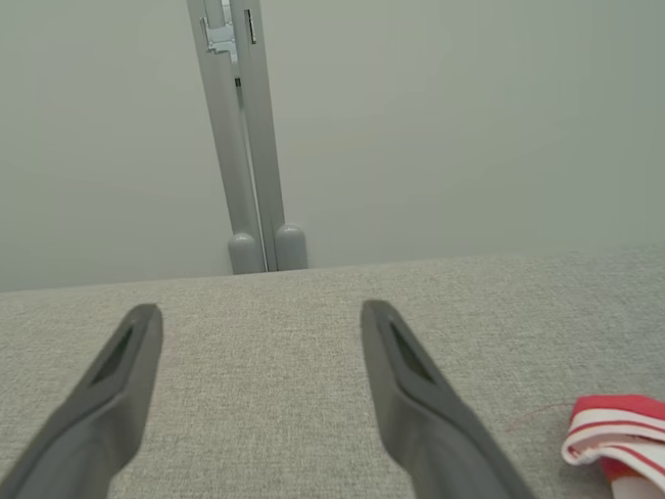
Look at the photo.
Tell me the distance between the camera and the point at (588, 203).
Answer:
roughly 22.1 inches
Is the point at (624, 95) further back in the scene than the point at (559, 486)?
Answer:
yes
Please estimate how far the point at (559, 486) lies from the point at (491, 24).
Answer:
roughly 16.0 inches
